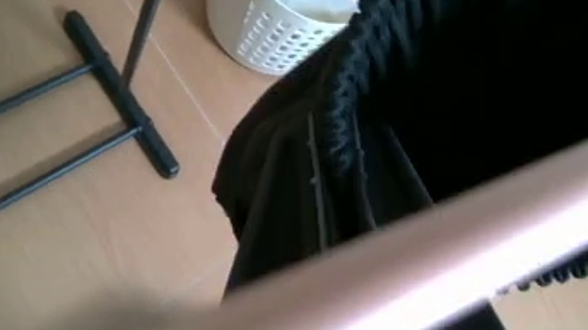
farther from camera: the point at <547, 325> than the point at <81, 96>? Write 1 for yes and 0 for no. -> 1
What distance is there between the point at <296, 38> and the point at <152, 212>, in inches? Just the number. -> 17.9
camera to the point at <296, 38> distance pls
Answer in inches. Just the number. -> 43.1
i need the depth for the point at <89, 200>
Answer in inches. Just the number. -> 43.2
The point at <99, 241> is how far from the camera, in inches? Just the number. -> 42.6
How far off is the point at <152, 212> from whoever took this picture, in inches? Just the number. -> 44.7
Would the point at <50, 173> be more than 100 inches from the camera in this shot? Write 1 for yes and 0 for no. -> 0
